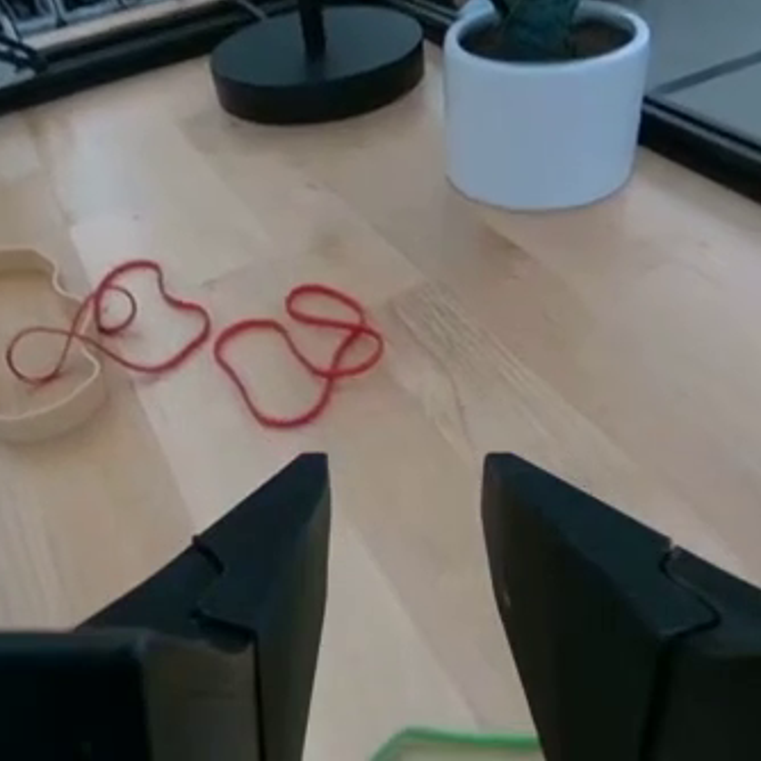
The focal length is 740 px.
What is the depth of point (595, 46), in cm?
35.7
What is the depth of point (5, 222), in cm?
43.5
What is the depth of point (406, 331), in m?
0.316
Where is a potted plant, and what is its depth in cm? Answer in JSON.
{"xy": [543, 46], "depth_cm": 35.3}
